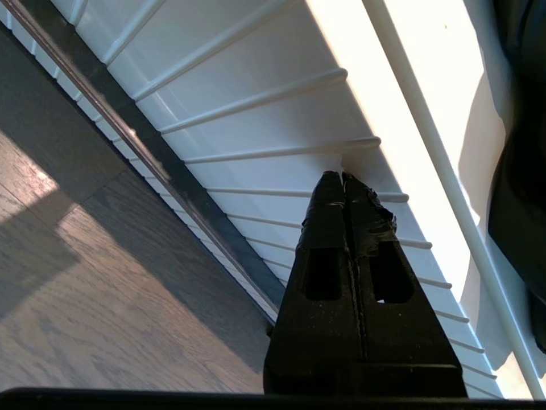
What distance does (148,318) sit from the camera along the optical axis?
0.491 m

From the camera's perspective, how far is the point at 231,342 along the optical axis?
22.05 inches

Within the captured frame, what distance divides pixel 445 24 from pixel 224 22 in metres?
0.070

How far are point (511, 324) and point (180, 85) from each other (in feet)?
0.583

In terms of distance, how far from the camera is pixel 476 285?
0.141m

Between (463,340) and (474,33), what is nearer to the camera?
(474,33)

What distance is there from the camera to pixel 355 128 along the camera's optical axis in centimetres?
10.4

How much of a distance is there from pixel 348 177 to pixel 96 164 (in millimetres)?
408

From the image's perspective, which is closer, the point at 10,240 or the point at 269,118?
the point at 269,118

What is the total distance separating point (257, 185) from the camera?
17.7 cm

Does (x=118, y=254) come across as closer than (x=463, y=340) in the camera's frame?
No

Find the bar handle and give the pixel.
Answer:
(130, 139)

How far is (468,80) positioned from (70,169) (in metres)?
0.434

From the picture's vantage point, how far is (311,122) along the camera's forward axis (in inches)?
4.53

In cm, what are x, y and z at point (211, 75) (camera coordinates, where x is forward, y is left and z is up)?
(13.4, 2.2, 4.6)

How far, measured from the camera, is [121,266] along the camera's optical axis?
47.1 centimetres

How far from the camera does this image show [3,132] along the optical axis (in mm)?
403

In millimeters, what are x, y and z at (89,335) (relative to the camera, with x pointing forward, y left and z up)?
(453, 217, -155)
